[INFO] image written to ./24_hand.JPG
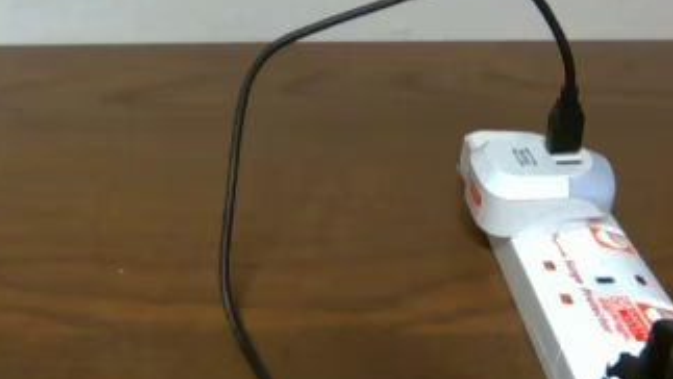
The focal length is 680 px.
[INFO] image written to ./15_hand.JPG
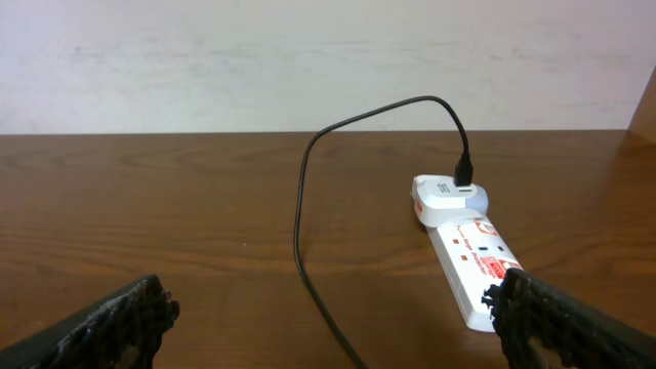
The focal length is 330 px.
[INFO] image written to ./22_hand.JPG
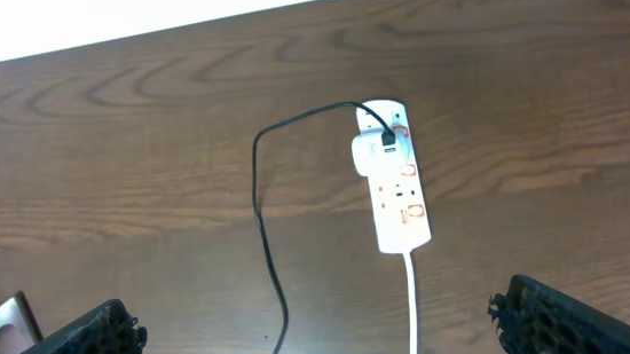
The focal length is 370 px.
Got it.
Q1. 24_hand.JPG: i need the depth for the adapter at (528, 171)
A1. 13 inches from the camera.

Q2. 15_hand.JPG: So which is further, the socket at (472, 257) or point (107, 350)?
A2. The socket at (472, 257), by depth.

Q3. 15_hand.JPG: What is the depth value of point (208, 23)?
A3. It's 21 inches away.

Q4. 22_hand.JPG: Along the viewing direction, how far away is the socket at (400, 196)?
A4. Depth: 19 inches.

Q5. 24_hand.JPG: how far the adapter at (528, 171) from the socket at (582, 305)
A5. Roughly 3 inches in a straight line.

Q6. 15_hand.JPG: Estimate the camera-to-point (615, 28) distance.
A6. About 21 inches.

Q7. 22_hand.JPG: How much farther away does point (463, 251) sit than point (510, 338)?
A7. Looks like 15 inches.

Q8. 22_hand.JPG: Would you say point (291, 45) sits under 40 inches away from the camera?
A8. yes

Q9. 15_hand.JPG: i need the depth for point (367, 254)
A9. Approximately 13 inches.

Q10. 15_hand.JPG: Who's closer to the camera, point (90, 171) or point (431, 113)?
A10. point (90, 171)

